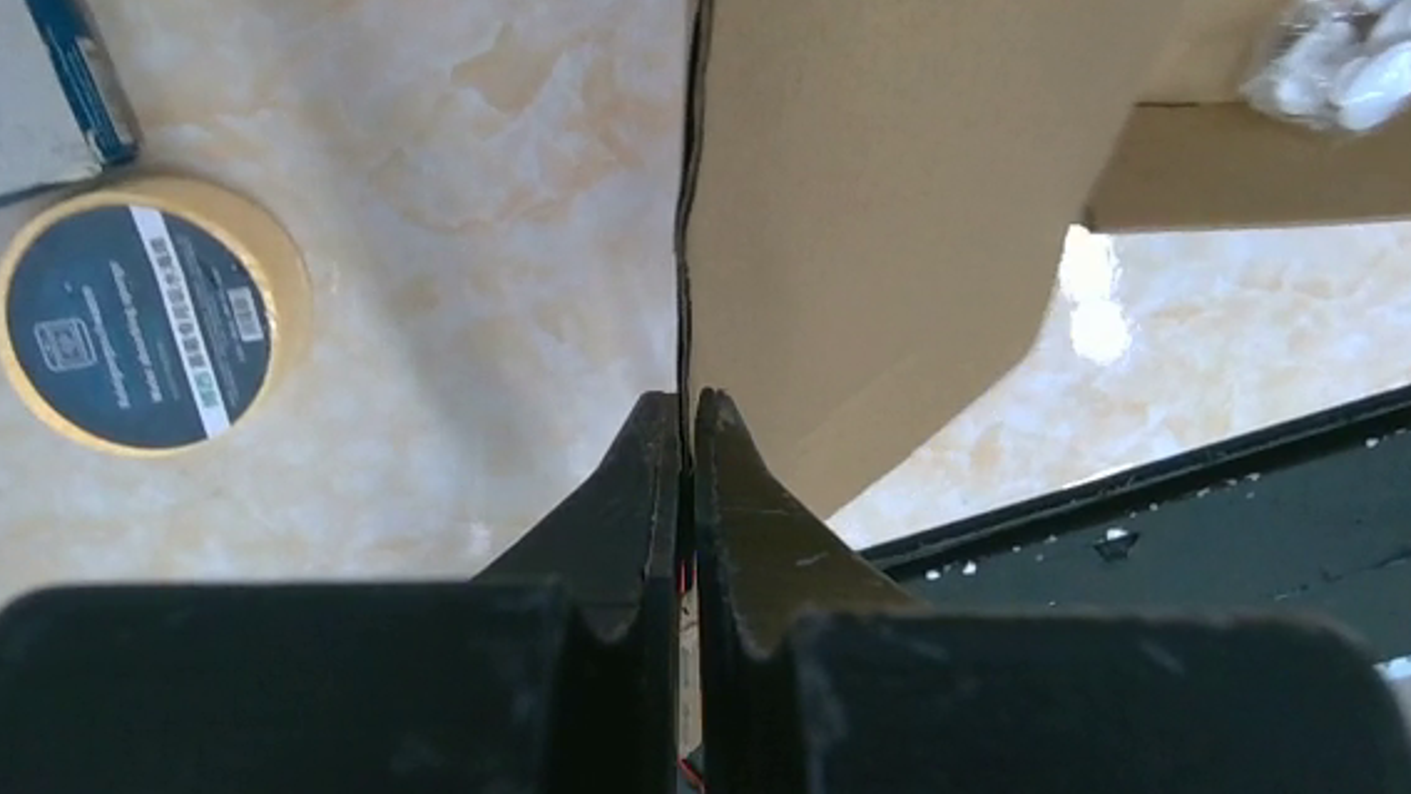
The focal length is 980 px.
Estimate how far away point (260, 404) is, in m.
0.365
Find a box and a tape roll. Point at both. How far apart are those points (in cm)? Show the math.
Box: at (1, 105), depth: about 33.5 cm
Tape roll: at (150, 302), depth: about 35.0 cm
Offset across the image: about 8.2 cm
Depth offset = 35.0 - 33.5 = 1.5 cm
Straight-line distance = sqrt(offset across the image^2 + depth offset^2) = sqrt(8.2^2 + 1.5^2) = 8.3 cm
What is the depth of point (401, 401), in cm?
40.6
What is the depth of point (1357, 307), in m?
0.411
